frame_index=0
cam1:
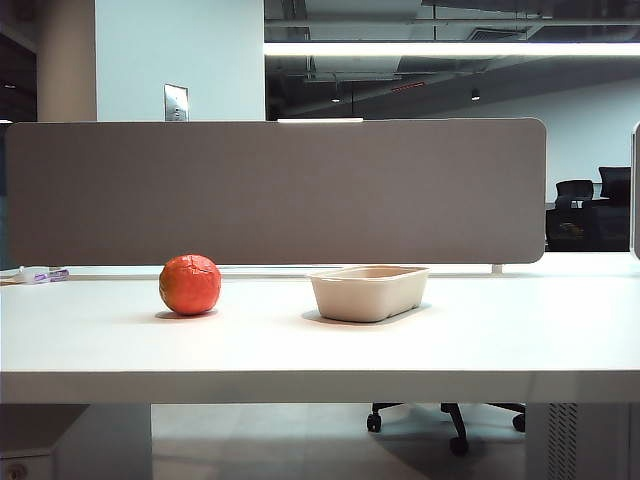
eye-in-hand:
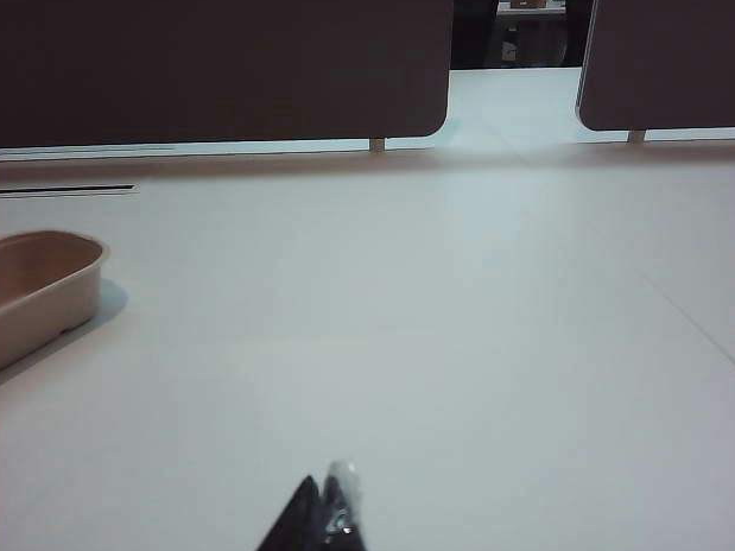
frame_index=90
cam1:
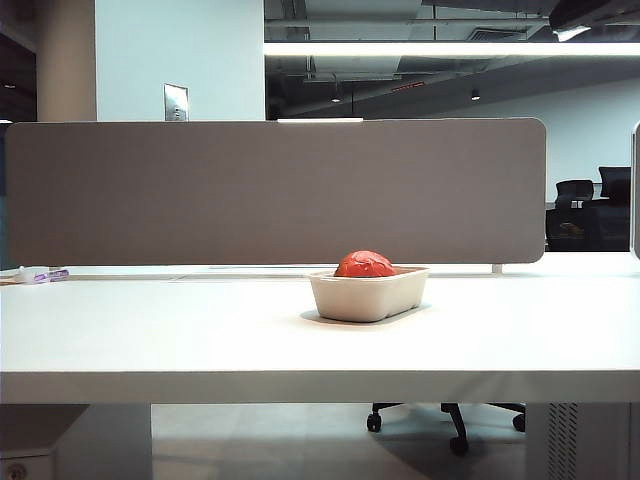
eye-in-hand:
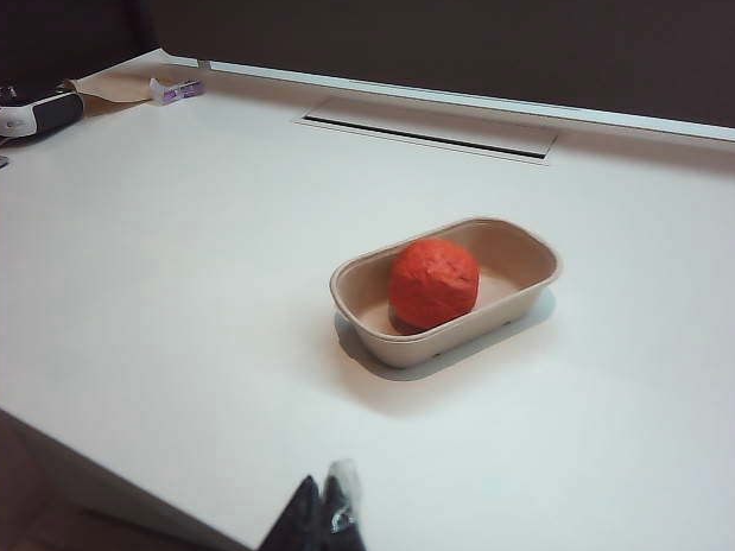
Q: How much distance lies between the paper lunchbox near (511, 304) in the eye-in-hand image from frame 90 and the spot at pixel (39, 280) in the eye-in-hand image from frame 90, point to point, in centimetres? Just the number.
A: 44.8
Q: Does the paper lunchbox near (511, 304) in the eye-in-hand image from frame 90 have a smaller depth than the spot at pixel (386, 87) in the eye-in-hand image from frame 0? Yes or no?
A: Yes.
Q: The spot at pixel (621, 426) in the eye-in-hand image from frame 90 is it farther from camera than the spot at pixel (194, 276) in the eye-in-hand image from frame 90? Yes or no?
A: No.
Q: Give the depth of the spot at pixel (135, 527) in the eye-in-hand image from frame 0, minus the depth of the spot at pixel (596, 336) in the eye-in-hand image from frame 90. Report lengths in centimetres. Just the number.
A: -17.4
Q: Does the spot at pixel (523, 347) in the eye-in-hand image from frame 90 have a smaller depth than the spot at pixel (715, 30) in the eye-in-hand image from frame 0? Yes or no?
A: Yes.
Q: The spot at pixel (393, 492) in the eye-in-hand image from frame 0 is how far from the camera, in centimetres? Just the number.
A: 27.9
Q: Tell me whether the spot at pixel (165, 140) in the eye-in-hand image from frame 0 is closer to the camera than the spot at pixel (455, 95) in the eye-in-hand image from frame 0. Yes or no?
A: Yes.
